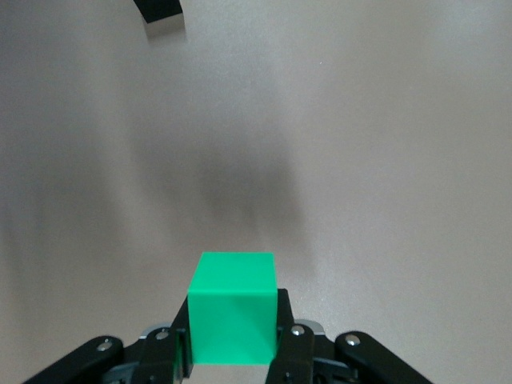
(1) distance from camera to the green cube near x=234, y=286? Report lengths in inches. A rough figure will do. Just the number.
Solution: 5
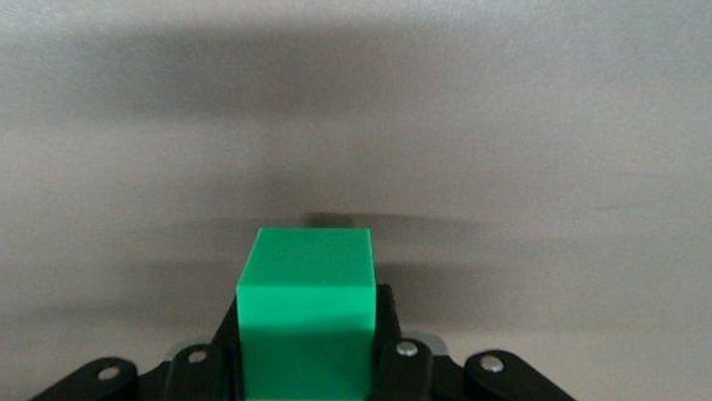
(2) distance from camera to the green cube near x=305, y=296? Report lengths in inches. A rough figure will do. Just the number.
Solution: 5
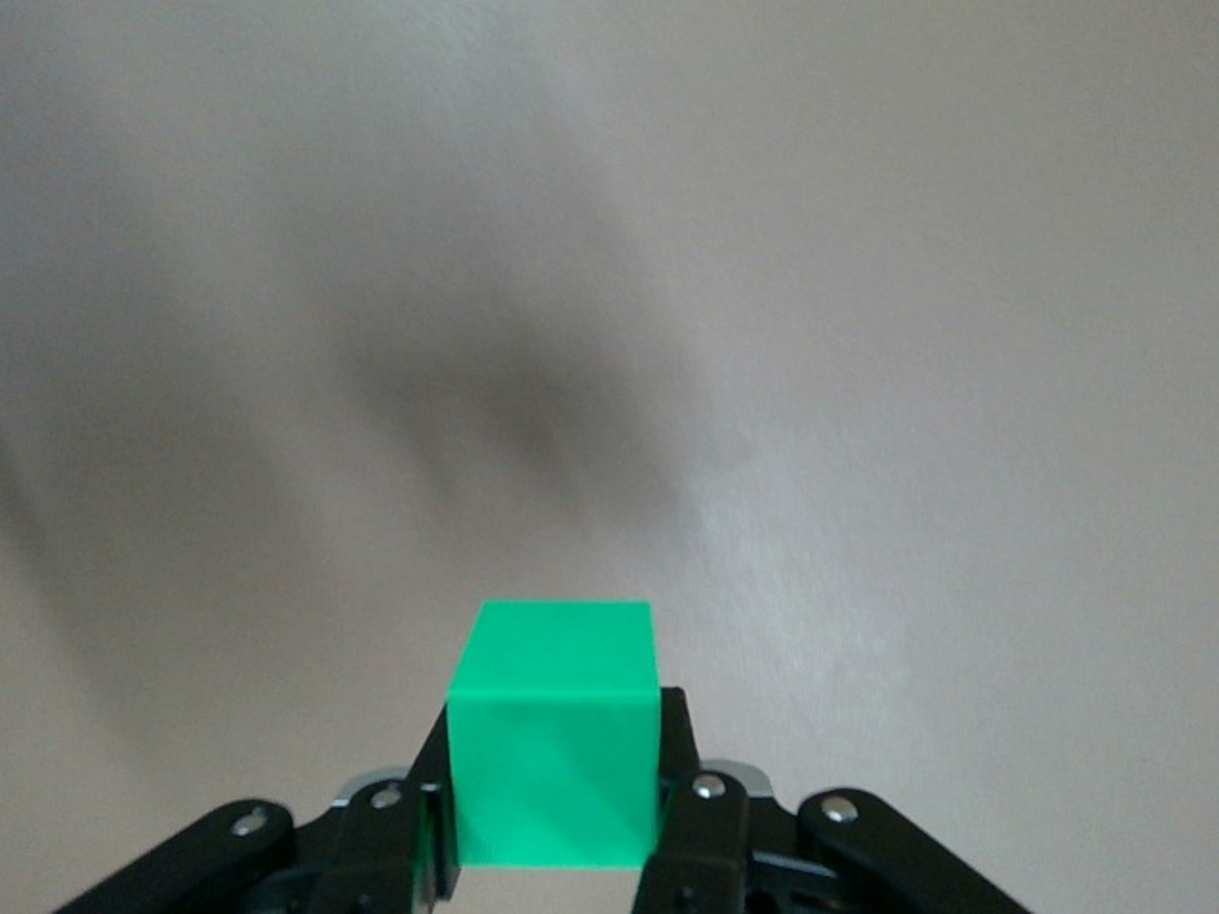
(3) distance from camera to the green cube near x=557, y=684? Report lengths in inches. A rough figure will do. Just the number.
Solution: 5
